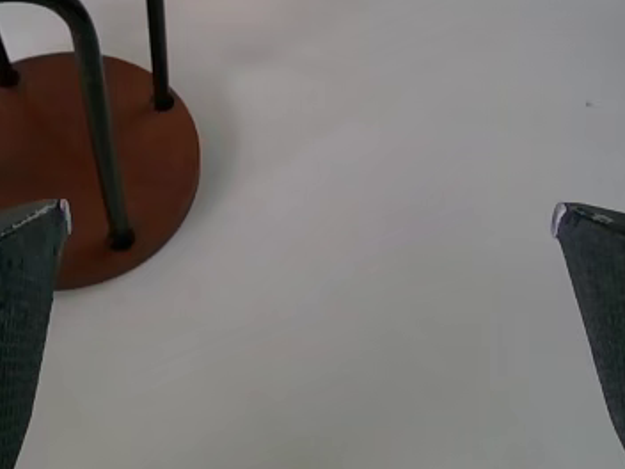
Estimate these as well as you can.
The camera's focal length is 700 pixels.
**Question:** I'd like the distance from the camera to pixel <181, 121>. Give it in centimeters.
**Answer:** 25.5

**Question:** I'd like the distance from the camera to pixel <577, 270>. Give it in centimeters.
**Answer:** 10.1

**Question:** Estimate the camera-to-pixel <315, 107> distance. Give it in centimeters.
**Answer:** 27.7

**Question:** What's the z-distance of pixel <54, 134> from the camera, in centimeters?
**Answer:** 24.3

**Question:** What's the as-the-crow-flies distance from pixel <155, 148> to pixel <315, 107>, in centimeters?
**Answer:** 6.7

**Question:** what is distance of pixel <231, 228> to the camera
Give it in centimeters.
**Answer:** 24.6

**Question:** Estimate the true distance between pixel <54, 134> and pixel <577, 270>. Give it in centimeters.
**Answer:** 19.6

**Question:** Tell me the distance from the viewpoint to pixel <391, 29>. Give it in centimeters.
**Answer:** 30.4

